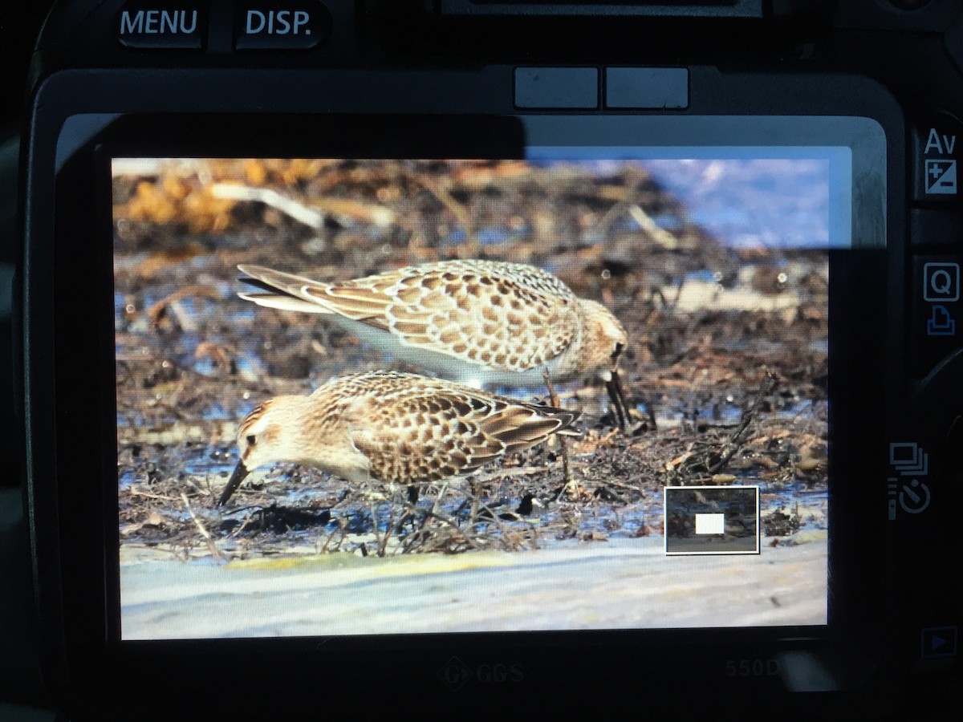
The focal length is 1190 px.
Operator: Depth of the displayed photograph from the viewer? I need it in centimetres.
Robot: About 10.7 cm.
Operator: Estimate the distance between the camera and the screen bezel. I need it in centimetres.
Robot: Maybe 10.4 cm.
Operator: Estimate the true distance between the screen bezel located at (292, 144) and the displayed photograph located at (470, 391). I need it in centimetres.
Robot: About 2.7 cm.
Operator: the depth at pixel (193, 297)? I need it in centimetres.
Robot: The depth is 10.4 cm.
Operator: Distance from pixel (575, 164) to pixel (404, 192)? I need it in centimetres.
Robot: ~1.5 cm
Operator: Please tell me the depth of pixel (247, 579) as seen from the camera. I need it in centimetres.
Robot: Pixel (247, 579) sits about 10.5 cm away.
Operator: what's the real distance pixel (193, 297) to pixel (247, 579)
I need it in centimetres.
Robot: I get 2.5 cm.
